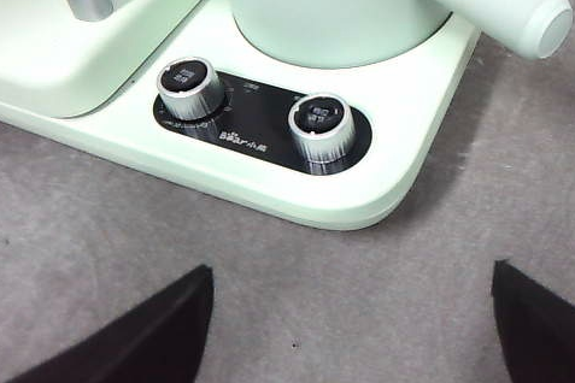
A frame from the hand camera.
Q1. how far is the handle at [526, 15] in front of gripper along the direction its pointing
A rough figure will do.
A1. Around 6 inches.

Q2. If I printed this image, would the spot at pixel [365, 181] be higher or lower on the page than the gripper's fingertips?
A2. Higher.

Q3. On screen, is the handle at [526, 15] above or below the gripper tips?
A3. Above.

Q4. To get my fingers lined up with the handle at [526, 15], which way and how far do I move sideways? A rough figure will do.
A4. Right 3 inches.

